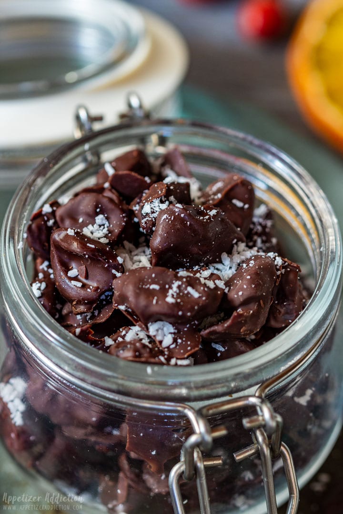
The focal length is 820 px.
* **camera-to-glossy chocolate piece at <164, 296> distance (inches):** 7.6
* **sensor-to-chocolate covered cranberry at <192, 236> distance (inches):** 8.0
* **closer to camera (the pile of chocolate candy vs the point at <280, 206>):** pile of chocolate candy
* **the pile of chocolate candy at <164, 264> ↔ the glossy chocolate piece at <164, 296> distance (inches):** 0.7
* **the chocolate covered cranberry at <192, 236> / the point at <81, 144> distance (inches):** 2.4
